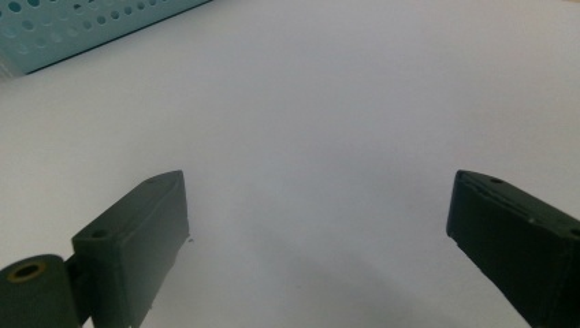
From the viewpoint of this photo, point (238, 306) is 5in away.
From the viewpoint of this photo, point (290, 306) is 5in away.
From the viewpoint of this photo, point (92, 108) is 9in away.
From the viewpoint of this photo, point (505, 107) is 8in away.
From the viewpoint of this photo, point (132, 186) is 7in away.
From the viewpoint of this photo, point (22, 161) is 8in away.
